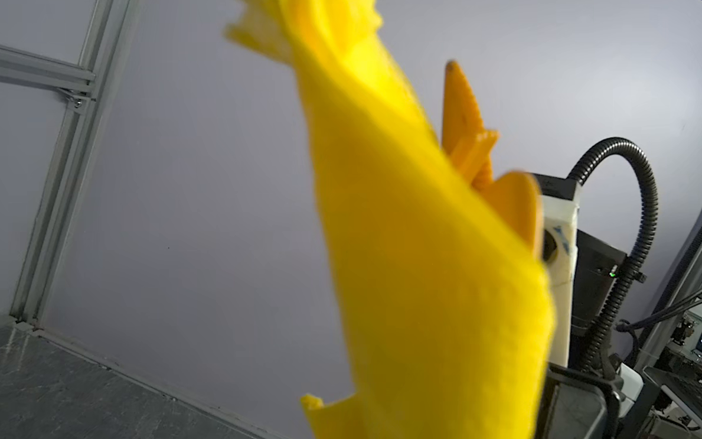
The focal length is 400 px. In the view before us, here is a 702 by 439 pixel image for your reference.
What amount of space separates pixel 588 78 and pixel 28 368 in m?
0.972

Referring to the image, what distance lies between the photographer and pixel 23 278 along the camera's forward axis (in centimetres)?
80.9

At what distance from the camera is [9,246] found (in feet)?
2.504

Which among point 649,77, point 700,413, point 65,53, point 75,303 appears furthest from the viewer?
point 75,303

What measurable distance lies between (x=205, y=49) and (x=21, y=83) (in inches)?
9.49

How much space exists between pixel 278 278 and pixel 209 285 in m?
0.123

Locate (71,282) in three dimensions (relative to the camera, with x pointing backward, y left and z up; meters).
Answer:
(-0.815, 0.481, -0.108)

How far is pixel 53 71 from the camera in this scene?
0.679 metres

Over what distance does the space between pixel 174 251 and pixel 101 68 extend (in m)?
0.292

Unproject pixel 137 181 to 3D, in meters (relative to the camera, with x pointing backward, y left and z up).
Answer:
(-0.770, 0.352, 0.058)

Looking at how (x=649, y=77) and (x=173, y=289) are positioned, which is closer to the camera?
(x=649, y=77)

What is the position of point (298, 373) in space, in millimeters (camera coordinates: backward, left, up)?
(-746, 90, -262)

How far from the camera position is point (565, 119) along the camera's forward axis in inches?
24.46

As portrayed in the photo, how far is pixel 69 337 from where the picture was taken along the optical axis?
832 millimetres

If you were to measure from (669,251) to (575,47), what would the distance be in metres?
0.371

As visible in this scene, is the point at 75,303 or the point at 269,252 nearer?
the point at 269,252

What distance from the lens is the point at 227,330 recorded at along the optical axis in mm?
765

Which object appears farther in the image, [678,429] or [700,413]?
[678,429]

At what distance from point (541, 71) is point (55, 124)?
78.5cm

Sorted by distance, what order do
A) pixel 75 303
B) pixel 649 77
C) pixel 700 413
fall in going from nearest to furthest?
pixel 700 413, pixel 649 77, pixel 75 303

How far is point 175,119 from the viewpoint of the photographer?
2.442ft

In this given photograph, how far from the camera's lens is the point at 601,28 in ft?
1.959

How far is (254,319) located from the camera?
75.3cm
